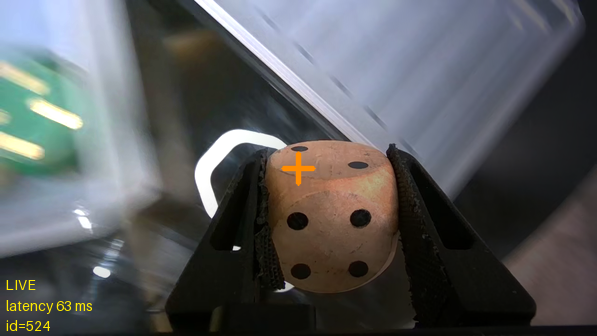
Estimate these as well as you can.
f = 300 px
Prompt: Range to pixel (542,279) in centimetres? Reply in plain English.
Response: Close to 65.6 cm.

